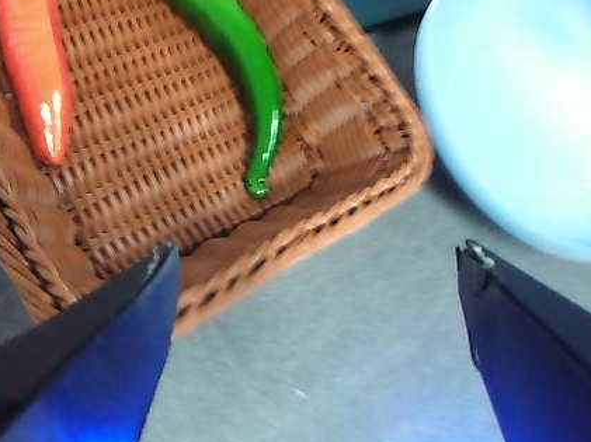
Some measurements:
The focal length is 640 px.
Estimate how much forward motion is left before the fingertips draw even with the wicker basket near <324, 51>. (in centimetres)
~21.9 cm.
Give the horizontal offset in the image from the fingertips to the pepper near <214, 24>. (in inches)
Left 2.2 in.
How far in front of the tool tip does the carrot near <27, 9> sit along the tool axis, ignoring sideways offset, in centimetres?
~18.7 cm.
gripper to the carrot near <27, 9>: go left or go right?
Left.
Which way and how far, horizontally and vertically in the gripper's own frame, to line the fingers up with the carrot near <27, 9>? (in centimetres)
Left 13.7 cm and up 2.2 cm.
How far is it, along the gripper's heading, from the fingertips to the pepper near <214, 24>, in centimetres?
~22.4 cm.
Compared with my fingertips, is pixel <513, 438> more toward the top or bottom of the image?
Bottom.
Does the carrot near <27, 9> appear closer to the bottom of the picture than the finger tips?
No.
